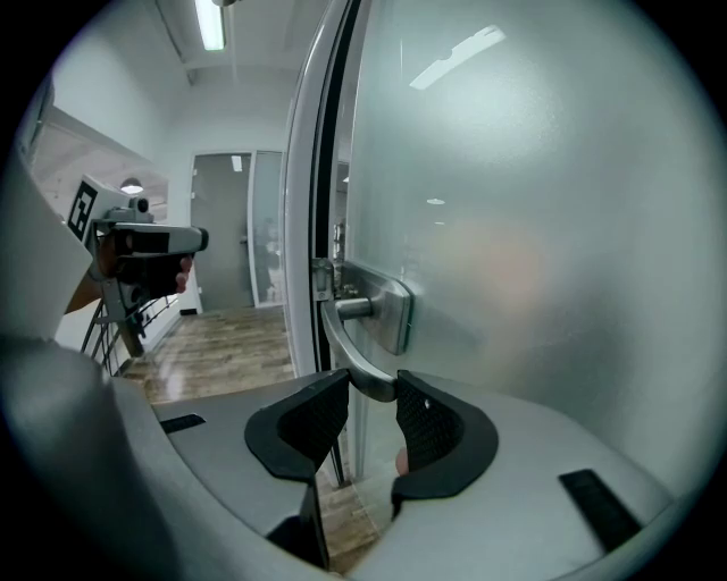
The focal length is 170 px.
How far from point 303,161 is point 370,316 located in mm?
215

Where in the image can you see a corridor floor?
(216, 339)

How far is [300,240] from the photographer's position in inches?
8.55

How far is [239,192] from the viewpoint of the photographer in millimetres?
1741

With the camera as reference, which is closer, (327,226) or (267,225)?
(327,226)

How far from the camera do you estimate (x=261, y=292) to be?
2.23m

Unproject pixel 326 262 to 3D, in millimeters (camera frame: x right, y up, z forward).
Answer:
(-59, 37, 240)

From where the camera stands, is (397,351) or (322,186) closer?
(397,351)

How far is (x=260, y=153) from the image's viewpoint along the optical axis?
1650 millimetres

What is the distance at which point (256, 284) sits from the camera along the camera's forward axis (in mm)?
2170

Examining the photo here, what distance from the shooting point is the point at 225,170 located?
1572 mm

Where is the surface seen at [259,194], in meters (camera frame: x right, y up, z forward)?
(-1.383, 1.203, 1.828)

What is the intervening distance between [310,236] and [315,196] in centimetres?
5.5

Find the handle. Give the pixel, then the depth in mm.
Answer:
(361, 370), 103 mm

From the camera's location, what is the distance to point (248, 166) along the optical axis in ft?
5.46

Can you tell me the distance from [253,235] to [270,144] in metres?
1.23

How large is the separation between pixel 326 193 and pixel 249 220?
2.34m

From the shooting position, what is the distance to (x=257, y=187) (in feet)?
5.87
